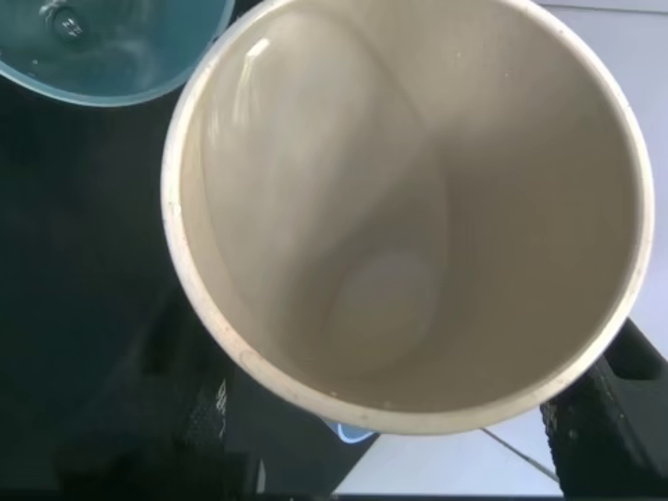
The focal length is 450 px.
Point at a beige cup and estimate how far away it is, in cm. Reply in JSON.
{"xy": [405, 208], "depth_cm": 12.9}
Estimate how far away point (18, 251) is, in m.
0.198
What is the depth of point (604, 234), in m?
0.083
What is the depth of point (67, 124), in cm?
19.4
